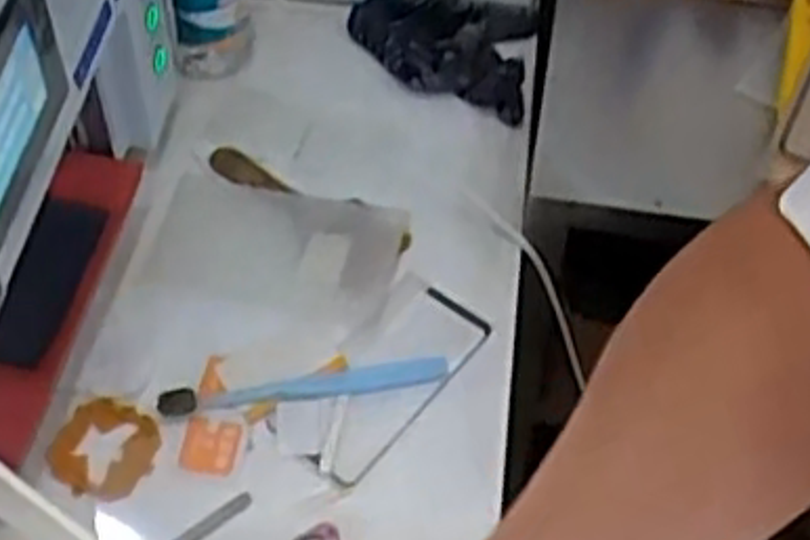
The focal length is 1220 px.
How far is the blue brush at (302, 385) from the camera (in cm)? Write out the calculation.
Edge pixels: (156, 408), (449, 368)
Physical size parallel to the image plane ≈ 18.8 cm
Size in the image = √((449 − 156)² + (408 − 368)²) = 296 px
Depth = focal length × physical size / size in the image = 1220 × 18.8 / 296 = 77.5 cm
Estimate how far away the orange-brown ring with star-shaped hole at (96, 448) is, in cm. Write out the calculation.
Edge pixels: (48, 448), (160, 448)
Physical size parallel to the image plane ≈ 7.0 cm
Size in the image = 160 − 48 = 112 px
Depth = focal length × physical size / size in the image = 1220 × 7.0 / 112 = 76.2 cm
